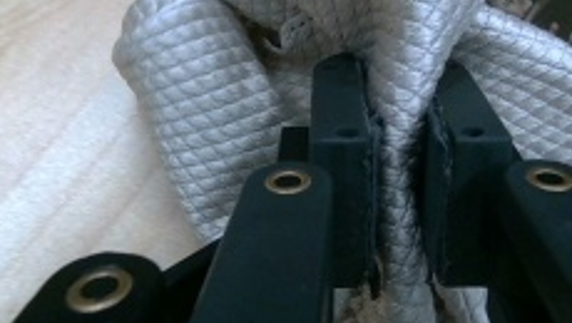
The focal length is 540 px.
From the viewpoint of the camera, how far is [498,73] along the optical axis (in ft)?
0.308

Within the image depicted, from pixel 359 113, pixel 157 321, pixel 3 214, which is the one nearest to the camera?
pixel 157 321

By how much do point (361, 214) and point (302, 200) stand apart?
1.3 centimetres

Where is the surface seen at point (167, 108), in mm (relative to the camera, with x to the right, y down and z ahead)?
(-20, -9, 96)

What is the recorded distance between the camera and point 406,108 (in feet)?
0.289

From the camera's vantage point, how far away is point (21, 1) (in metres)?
0.128

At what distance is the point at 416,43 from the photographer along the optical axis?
0.280ft

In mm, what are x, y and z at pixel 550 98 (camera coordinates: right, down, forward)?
(47, -11, 91)

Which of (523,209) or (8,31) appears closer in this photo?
(523,209)

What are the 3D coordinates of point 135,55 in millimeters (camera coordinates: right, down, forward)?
(-26, -18, 95)

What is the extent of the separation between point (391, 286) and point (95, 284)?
45 mm

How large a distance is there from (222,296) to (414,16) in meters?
0.053

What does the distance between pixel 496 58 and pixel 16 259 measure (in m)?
0.097

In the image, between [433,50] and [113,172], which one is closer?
[433,50]

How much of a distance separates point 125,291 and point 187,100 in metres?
0.041

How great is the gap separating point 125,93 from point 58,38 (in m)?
0.021

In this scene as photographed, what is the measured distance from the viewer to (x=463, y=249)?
0.079 m

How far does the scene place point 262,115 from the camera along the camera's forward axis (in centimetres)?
9.8

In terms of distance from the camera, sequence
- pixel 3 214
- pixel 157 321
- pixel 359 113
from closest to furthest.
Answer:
1. pixel 157 321
2. pixel 359 113
3. pixel 3 214

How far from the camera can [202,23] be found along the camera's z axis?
95mm

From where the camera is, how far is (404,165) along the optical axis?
89 mm

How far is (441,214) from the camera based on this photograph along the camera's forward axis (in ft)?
0.257
